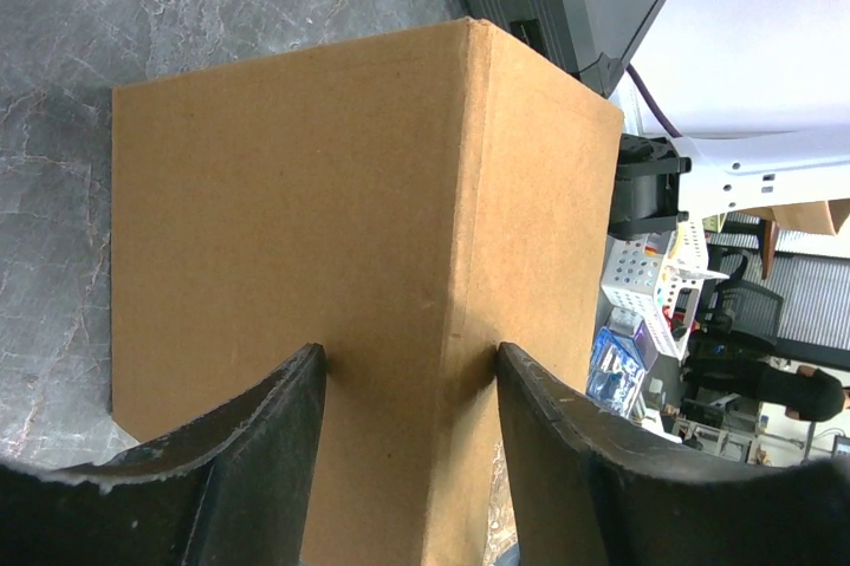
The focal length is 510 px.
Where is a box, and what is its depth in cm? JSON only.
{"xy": [297, 201], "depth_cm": 14.8}
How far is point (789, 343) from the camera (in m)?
3.66
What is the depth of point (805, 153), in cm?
39.7
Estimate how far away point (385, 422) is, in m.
0.13
